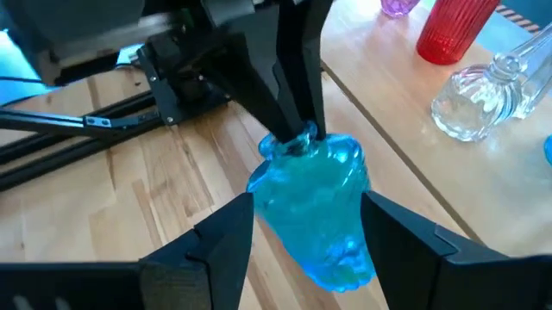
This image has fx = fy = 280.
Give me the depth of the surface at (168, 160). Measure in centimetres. 46.0
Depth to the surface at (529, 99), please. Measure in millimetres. 289
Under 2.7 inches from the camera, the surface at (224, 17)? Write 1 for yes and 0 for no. 0
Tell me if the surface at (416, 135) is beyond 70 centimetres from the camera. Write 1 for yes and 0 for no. 0
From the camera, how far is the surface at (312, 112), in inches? 6.0
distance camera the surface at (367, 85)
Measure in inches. 13.3
